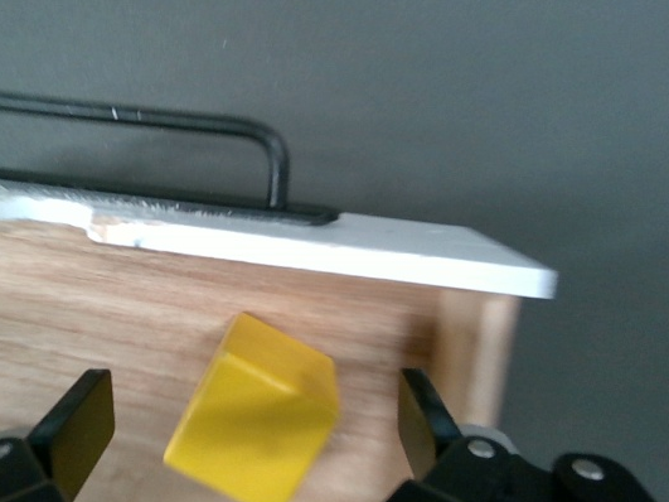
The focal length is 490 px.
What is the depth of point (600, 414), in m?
0.344
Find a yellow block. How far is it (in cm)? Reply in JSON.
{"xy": [262, 413], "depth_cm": 18.4}
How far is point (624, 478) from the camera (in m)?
0.093
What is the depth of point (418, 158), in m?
0.319
